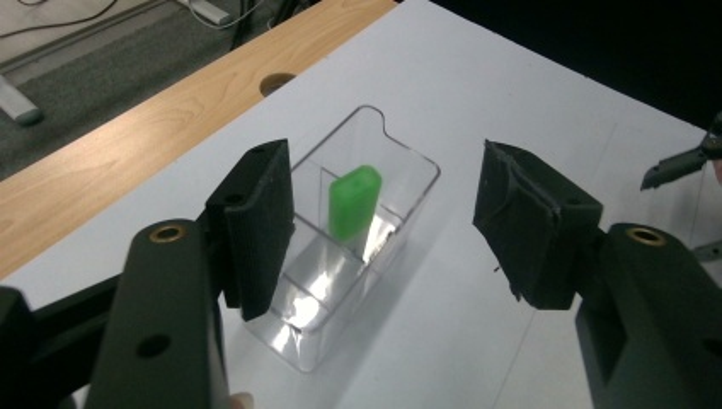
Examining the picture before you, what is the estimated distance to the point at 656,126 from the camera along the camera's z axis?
40.6 cm

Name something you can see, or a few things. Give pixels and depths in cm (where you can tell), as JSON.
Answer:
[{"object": "small bright green rounded block", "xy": [356, 200], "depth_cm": 22.7}, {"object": "clear box", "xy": [401, 212]}]

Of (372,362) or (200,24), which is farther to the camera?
(200,24)

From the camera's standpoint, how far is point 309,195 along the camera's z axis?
0.23m

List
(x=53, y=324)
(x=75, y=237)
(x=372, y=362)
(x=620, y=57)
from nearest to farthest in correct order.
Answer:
1. (x=53, y=324)
2. (x=372, y=362)
3. (x=75, y=237)
4. (x=620, y=57)

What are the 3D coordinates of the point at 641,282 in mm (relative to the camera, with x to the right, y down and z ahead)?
(49, 13, 64)

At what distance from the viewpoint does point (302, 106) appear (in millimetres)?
359

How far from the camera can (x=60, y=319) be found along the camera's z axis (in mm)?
68

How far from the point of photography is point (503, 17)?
1.899 ft

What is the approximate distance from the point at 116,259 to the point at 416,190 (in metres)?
0.21

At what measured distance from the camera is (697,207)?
34.7 cm

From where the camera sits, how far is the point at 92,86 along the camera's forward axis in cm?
124.5

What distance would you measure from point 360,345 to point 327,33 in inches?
15.20

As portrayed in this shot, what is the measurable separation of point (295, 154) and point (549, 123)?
10.51 inches

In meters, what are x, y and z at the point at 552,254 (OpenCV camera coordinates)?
(0.043, 0.011, 0.082)

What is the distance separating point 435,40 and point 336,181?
305 millimetres

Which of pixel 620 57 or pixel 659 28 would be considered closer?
pixel 659 28

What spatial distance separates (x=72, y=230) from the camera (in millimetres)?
283
